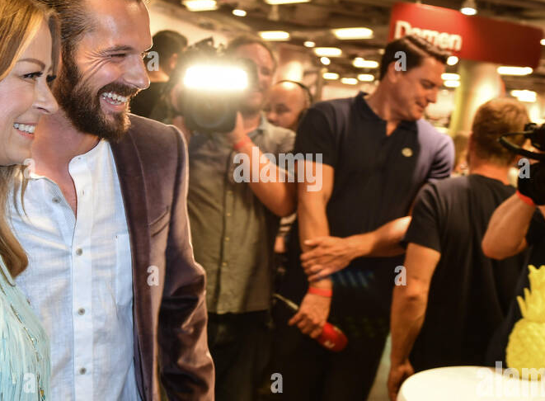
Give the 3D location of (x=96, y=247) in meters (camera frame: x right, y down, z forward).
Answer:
(-0.36, 0.10, 1.46)

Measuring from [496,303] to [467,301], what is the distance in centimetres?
11

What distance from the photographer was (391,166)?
2.49m

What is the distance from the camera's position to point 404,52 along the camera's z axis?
2485mm

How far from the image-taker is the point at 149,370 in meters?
1.51

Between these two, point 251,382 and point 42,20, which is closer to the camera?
point 42,20

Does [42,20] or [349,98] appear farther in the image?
[349,98]

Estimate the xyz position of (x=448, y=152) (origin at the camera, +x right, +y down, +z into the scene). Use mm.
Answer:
(644, -176, 2589)

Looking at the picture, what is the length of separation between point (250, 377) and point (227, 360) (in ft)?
0.40

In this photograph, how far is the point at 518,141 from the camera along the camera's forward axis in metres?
2.50

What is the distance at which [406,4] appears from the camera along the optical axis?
4358 mm

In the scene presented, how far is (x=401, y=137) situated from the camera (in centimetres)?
250

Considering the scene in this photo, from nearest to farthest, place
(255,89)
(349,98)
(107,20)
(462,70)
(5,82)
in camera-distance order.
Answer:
(5,82)
(107,20)
(255,89)
(349,98)
(462,70)

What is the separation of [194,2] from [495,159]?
1378 mm

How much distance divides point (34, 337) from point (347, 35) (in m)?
8.03

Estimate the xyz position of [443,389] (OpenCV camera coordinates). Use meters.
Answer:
(0.47, 0.52, 1.96)

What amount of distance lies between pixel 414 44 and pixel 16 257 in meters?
1.71

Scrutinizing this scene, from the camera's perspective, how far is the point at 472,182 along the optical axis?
2476mm

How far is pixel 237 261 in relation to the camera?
7.09 ft

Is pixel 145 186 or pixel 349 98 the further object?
pixel 349 98

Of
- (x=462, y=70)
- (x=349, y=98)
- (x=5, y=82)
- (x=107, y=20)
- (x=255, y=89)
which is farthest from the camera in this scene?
(x=462, y=70)

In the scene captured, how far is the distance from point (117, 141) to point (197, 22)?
1097mm

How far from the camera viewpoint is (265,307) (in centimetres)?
224
